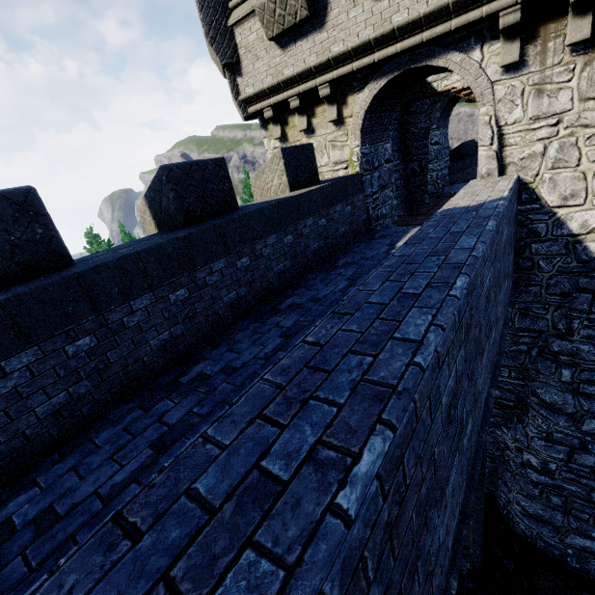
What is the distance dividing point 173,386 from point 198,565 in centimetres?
325

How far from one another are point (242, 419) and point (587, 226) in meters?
8.25

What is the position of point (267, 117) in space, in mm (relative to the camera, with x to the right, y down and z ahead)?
(-892, -5413, 9300)

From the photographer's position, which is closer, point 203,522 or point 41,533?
point 203,522

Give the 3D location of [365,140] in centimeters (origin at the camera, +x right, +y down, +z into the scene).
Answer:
(186, -432, 848)

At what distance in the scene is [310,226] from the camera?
22.5ft

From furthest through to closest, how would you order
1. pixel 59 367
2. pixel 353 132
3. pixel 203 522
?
pixel 353 132 > pixel 59 367 > pixel 203 522

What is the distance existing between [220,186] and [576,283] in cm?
805

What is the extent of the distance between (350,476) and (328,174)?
9.24 m

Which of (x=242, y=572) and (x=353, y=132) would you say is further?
(x=353, y=132)

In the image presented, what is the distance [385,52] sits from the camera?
6.82m

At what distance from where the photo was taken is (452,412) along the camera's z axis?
244 cm

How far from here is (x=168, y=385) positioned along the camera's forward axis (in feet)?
13.5

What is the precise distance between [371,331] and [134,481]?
252 centimetres

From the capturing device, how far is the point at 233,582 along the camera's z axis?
102cm

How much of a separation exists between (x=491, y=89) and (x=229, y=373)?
24.9 ft

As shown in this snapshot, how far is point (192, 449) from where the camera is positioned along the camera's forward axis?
1590 mm

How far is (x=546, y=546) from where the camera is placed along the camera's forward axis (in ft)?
30.1

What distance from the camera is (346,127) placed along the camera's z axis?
8.42 meters

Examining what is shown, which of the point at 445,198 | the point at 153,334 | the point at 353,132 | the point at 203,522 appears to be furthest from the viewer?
the point at 445,198

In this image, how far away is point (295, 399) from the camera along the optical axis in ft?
5.76

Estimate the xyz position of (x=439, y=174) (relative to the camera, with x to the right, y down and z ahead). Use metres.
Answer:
(6.76, -5.87, 14.60)

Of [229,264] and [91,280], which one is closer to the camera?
[91,280]
